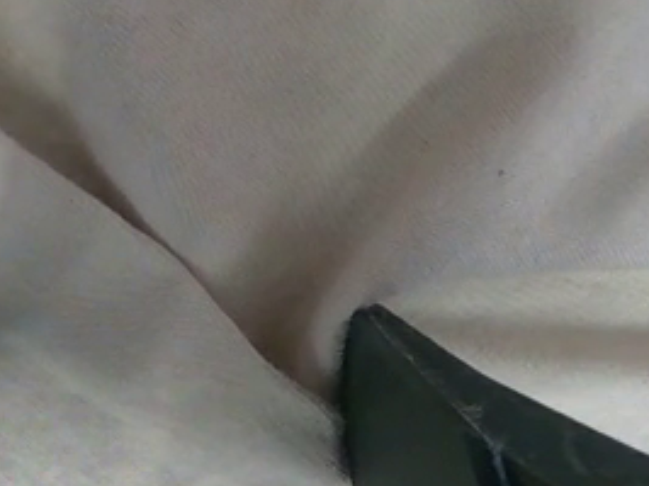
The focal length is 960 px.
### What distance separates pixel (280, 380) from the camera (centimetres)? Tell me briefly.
The range from the camera to pixel (280, 380) is 14.9 centimetres.

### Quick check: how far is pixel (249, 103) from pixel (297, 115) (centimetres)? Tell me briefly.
The straight-line distance between pixel (249, 103) and pixel (297, 115) is 0.7 centimetres.

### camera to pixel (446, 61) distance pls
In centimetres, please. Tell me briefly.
Seen from the camera, pixel (446, 61) lies at a depth of 13.9 centimetres.

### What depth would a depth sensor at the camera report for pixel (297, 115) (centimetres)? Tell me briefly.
Pixel (297, 115) appears at a camera distance of 13.9 centimetres.

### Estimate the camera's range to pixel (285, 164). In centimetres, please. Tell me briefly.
The z-distance from the camera to pixel (285, 164) is 14.1 centimetres.

